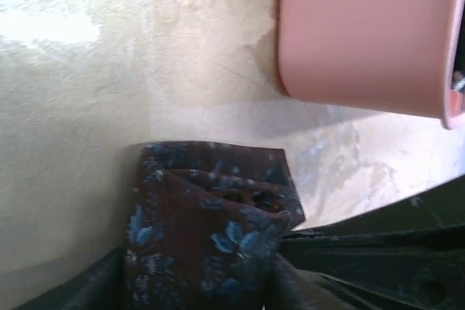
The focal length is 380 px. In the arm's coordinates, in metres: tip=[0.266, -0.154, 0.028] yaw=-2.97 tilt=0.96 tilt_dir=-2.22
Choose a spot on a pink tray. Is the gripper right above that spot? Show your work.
Pink tray: at (369, 25)
Going straight down, the gripper lands at: (158, 241)
Gap right in the picture ≈ 0.071 m
Gap up in the picture ≈ 0.090 m
Picture right, in the arm's axes = (cos(yaw), sin(yaw)) = (cos(-2.97), sin(-2.97)) = (-0.985, -0.171)
Picture up, in the arm's axes = (-sin(yaw), cos(yaw)) = (0.171, -0.985)
Move = gap right × picture right + gap up × picture up = 0.071 × (-0.985, -0.171) + 0.090 × (0.171, -0.985) = (-0.055, -0.101) m
Goal = tip + move = (0.266, -0.154) + (-0.055, -0.101) = (0.211, -0.255) m
Length of the move = √((-0.055)² + (-0.101)²) = 0.115 m
Lined up (within 0.02 m)? 0.115 ≥ 0.02, so no
